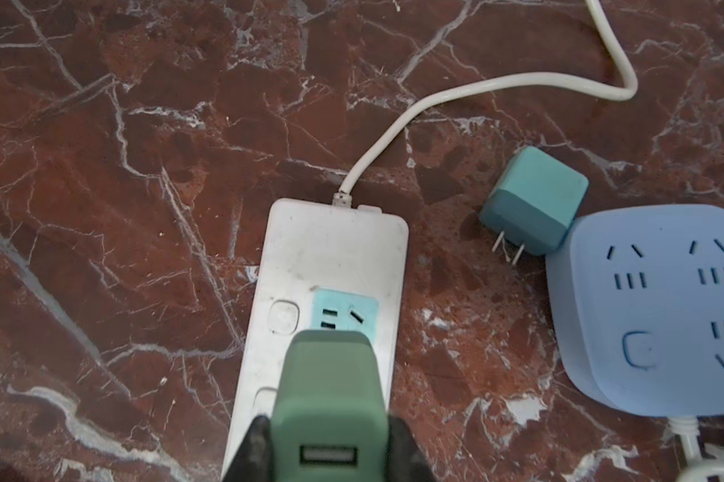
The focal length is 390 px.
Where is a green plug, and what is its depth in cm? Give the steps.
Location: (332, 431)
Edge pixels: (272, 441), (387, 441)
Apparent size = 387 - 272 = 115 px
True size: about 2.3 cm
Distance from the camera = focal length * true size / apparent size = 390 * 2.3 / 115 = 7.8 cm
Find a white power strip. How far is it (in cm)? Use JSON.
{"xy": [332, 248], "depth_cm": 21.2}
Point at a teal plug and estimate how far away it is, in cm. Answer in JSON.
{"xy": [529, 210], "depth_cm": 21.5}
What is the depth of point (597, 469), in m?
0.209
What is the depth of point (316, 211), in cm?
21.7
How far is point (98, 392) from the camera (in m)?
0.232
